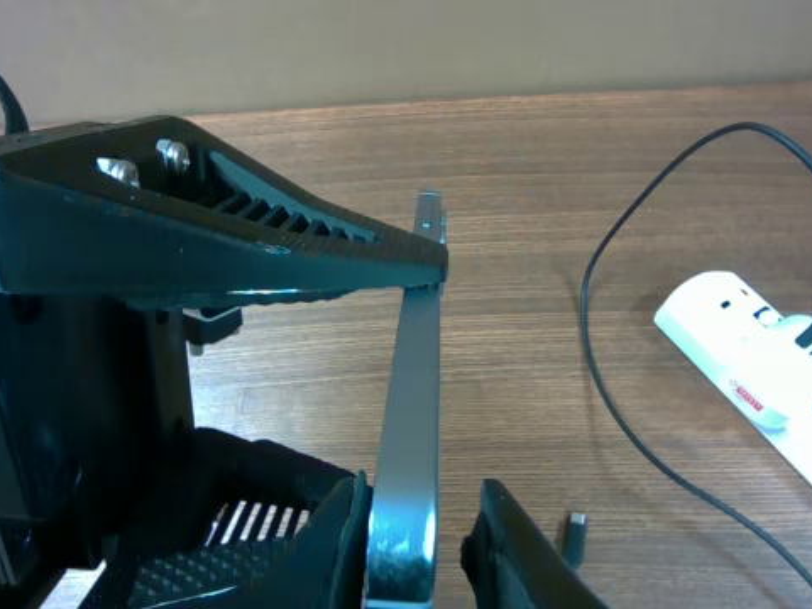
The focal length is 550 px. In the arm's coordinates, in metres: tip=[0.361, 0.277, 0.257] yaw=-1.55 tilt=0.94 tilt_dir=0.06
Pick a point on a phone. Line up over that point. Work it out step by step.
Phone: at (413, 389)
Going straight down, the gripper lands at: (419, 504)
Error right in the picture ≈ -0.001 m
Error up in the picture ≈ 0.018 m
Picture right, in the arm's axes = (cos(yaw), sin(yaw)) = (cos(-1.55), sin(-1.55)) = (0.021, -1.000)
Picture up, in the arm's axes = (-sin(yaw), cos(yaw)) = (1.000, 0.021)
Move = error right × picture right + error up × picture up = -0.001 × (0.021, -1.000) + 0.018 × (1.000, 0.021) = (0.018, 0.001) m
New position = tip + move = (0.361, 0.277) + (0.018, 0.001) = (0.379, 0.278) m
Length of the move = √(0.018² + 0.001²) = 0.018 m
Already lined up (within 0.02 m)? 0.018 < 0.02, so yes
